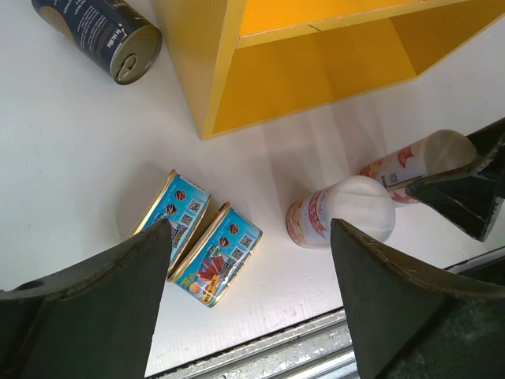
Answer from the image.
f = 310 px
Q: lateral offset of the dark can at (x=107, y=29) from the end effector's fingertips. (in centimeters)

Looks like 14.0 centimeters left.

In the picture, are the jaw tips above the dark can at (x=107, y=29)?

No.

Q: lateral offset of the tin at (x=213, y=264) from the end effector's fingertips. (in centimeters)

Looks like 3.8 centimeters left.

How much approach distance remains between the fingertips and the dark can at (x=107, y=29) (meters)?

Something like 0.230 meters.

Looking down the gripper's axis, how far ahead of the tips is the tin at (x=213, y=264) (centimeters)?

It's 5.5 centimeters.

